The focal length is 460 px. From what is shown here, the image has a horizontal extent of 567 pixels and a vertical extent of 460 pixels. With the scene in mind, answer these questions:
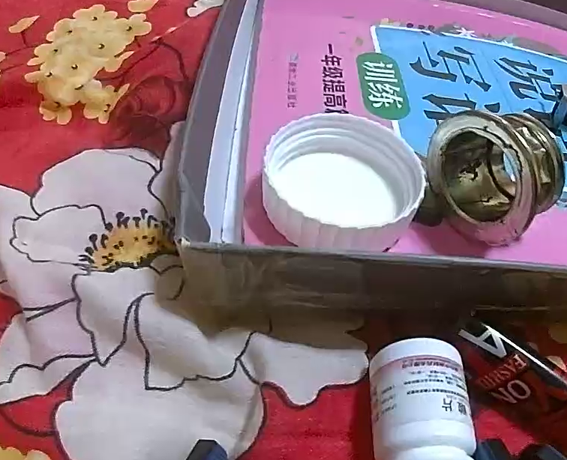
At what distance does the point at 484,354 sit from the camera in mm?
120

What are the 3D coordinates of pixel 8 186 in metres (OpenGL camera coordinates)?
(-0.102, 0.021, -0.150)

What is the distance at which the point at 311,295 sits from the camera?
122 mm

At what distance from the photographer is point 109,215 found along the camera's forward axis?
14.5 centimetres

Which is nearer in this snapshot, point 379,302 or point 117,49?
point 379,302

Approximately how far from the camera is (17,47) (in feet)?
0.692

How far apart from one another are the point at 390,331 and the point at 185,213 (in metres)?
0.069

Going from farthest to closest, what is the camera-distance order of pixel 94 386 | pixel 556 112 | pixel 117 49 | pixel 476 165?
pixel 117 49
pixel 556 112
pixel 476 165
pixel 94 386

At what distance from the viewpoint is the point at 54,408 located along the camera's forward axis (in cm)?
11.0

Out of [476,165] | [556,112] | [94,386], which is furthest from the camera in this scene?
[556,112]

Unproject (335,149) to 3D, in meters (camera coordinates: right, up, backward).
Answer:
(0.017, 0.028, -0.154)

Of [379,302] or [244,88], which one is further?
[244,88]

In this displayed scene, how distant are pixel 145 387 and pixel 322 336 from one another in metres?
0.053

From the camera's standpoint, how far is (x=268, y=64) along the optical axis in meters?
0.202

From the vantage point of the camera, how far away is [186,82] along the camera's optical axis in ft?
0.636

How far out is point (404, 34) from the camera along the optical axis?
0.741ft

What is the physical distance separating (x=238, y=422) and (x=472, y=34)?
237mm

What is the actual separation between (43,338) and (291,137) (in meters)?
0.100

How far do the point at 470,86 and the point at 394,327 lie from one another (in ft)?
0.434

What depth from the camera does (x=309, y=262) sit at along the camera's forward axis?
11.0 centimetres

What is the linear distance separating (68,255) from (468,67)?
19.7 cm

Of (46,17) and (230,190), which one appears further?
(46,17)

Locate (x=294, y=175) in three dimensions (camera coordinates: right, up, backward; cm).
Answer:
(0.3, 1.7, -14.7)
